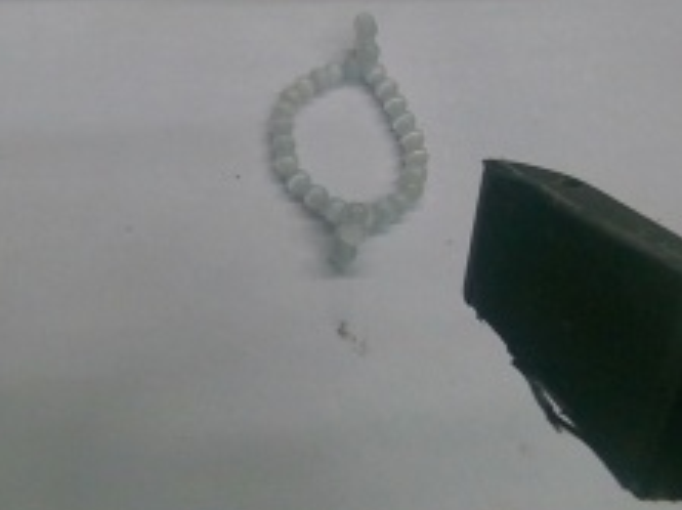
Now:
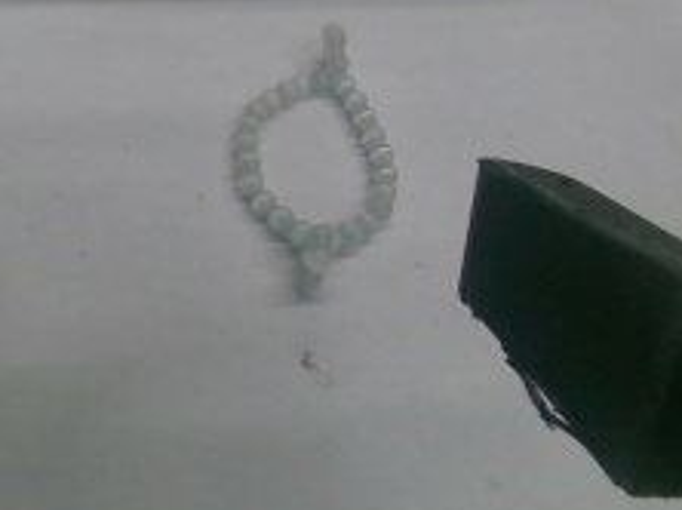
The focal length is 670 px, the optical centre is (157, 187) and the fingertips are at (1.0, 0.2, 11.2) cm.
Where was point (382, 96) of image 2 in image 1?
[412, 84]
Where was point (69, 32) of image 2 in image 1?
[108, 24]
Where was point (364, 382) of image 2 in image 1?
[398, 350]
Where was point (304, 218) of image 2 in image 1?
[339, 196]
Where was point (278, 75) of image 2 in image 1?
[311, 63]
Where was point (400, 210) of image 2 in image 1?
[431, 190]
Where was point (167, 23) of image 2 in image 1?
[203, 14]
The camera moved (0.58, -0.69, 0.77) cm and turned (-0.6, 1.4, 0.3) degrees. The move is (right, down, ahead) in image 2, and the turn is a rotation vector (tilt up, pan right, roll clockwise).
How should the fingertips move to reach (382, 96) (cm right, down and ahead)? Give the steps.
Same point in image 1: (412, 84)
Lens distortion: small
With the camera's turn undone = (412, 84) rotated by (0.6, -1.4, -0.3) degrees = (393, 76)
Shift in y = 76 - 96 = -20 px
Pixels from centre = 76 - 187 = -111 px
Depth = (focal length · move down - pixels from centre · move ahead) / shift = (670 · (-0.69) - (-111) · 0.77) / (-20) = (-462.3 - (-85.47)) / (-20) = -376.83 / (-20) = 18.8 cm
Right of the camera = (x - centre x) · depth / focal length = (382 - 157) · 18.8 / 670 = 6.3 cm
Down from the camera = (y - centre y) · depth / focal length = (96 - 187) · 18.8 / 670 = -2.6 cm
From the fingertips = (right, down, depth) - fingertips = (6.3, -2.6, 18.8) - (1.0, 0.2, 11.2) = (5.3, -2.8, 7.6) cm
Is that point where the fingertips would close? no
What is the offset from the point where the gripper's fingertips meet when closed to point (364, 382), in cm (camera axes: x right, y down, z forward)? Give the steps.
Same point in image 1: (398, 350)
Lens distortion: small
With the camera's turn undone = (398, 350) rotated by (0.6, -1.4, -0.3) degrees = (380, 340)
Shift in y = 340 - 382 = -42 px
Pixels from centre = 340 - 187 = 153 px
Depth = (focal length · move down - pixels from centre · move ahead) / shift = (670 · (-0.69) - 153 · 0.77) / (-42) = (-462.3 - 117.81) / (-42) = -580.11 / (-42) = 13.8 cm
Right of the camera = (x - centre x) · depth / focal length = (364 - 157) · 13.8 / 670 = 4.3 cm
Down from the camera = (y - centre y) · depth / focal length = (382 - 187) · 13.8 / 670 = 4.0 cm
From the fingertips = (right, down, depth) - fingertips = (4.3, 4.0, 13.8) - (1.0, 0.2, 11.2) = (3.3, 3.8, 2.6) cm
Is that point where the fingertips would close? no
